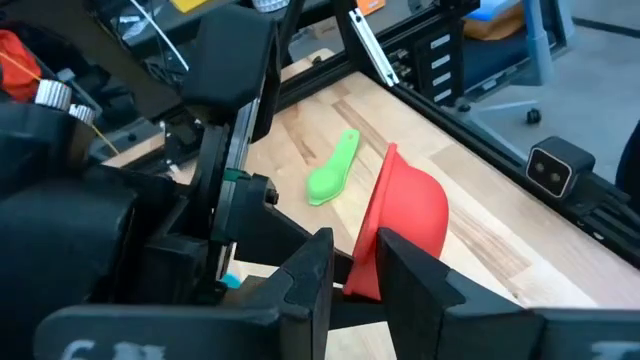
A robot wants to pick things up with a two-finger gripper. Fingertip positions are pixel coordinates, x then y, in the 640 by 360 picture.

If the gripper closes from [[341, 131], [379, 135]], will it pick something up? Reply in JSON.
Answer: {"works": false, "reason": "slips"}

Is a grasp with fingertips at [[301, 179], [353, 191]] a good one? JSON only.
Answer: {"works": true}

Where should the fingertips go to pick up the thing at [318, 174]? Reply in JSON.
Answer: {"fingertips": [[326, 151], [365, 157]]}

